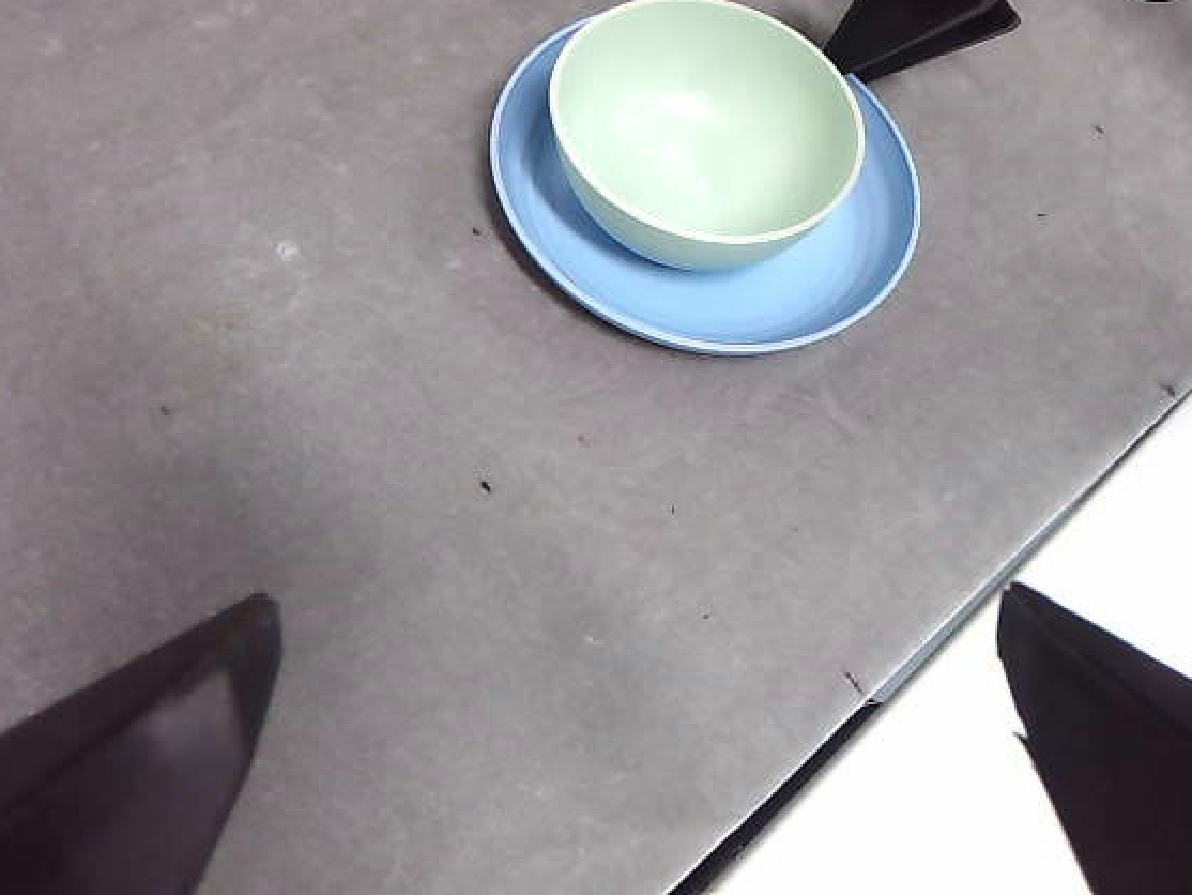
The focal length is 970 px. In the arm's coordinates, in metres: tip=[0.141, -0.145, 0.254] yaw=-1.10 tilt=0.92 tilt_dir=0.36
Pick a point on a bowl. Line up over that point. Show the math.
Bowl: pixel (705, 125)
Where the gripper would land: (549, 846)
Offset right in the picture ≈ 0.060 m
Offset up in the picture ≈ 0.322 m
Picture right, in the arm's axes = (cos(yaw), sin(yaw)) = (cos(-1.10), sin(-1.10)) = (0.454, -0.891)
Picture up, in the arm's axes = (-sin(yaw), cos(yaw)) = (0.891, 0.454)
Move = offset right · picture right + offset up · picture up = 0.060 · (0.454, -0.891) + 0.322 · (0.891, 0.454) = (0.314, 0.093) m
New position = tip + move = (0.141, -0.145) + (0.314, 0.093) = (0.455, -0.052) m
Distance to move = √(0.314² + 0.093²) = 0.327 m
Lined up already (within 0.02 m)? 0.327 ≥ 0.02, so no
